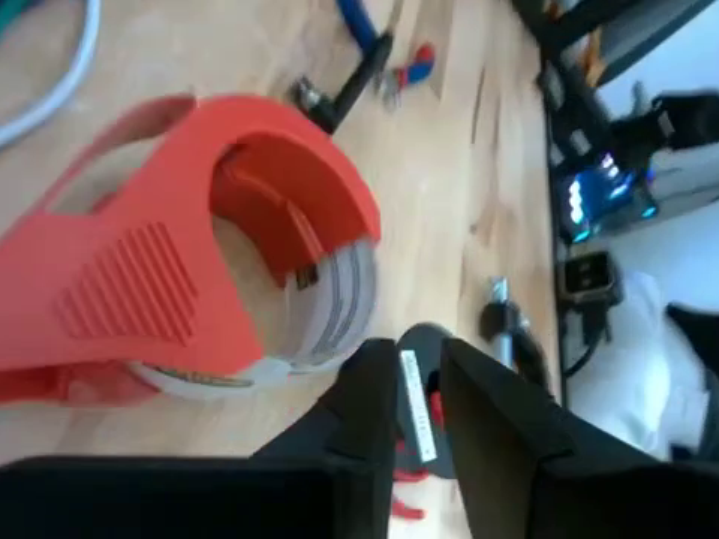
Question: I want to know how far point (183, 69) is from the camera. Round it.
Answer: 21 centimetres.

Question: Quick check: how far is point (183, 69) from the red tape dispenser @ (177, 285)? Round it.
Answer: 13 centimetres.

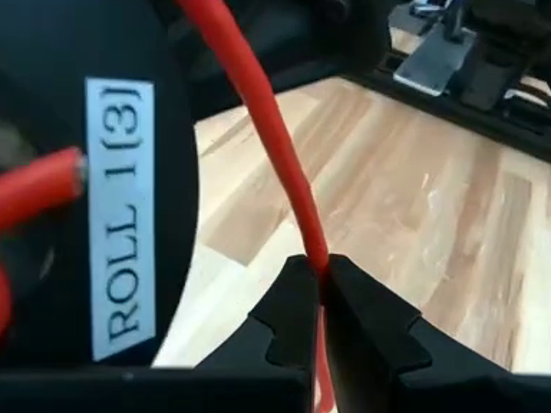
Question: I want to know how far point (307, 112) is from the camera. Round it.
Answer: 44 centimetres.

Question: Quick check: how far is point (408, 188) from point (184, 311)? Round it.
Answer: 21 centimetres.

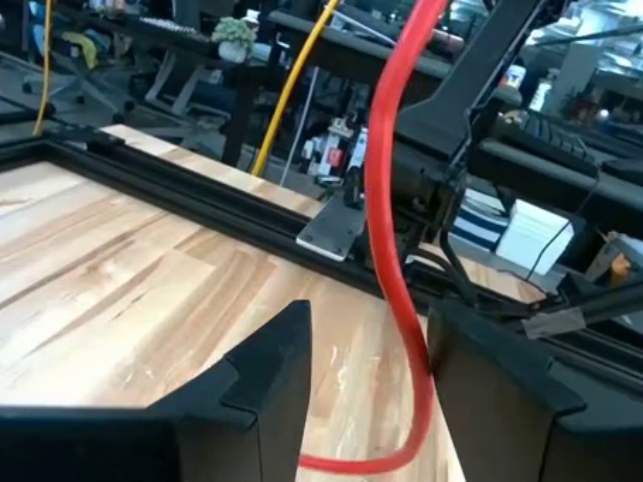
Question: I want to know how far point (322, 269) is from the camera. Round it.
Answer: 44 centimetres.

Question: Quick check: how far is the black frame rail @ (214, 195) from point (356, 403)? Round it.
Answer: 29 centimetres.

